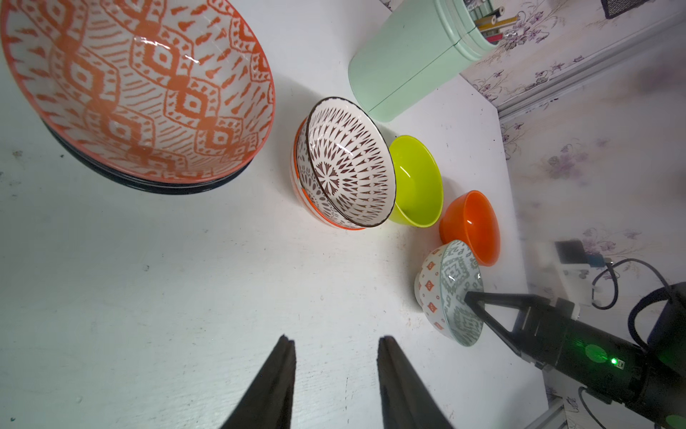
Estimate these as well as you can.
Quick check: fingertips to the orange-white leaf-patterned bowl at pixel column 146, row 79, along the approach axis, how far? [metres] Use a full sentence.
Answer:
Projected onto the approach axis, the distance from the fingertips to the orange-white leaf-patterned bowl at pixel column 146, row 79 comes to 0.119 m.
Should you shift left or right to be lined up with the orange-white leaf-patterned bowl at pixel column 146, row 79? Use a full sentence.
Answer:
For alignment with the orange-white leaf-patterned bowl at pixel column 146, row 79, the direction of travel is left.
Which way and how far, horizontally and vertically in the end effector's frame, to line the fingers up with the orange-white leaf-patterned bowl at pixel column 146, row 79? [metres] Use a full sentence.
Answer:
The alignment correction needed for the orange-white leaf-patterned bowl at pixel column 146, row 79 in the gripper frame is 0.129 m left and 0.089 m up.
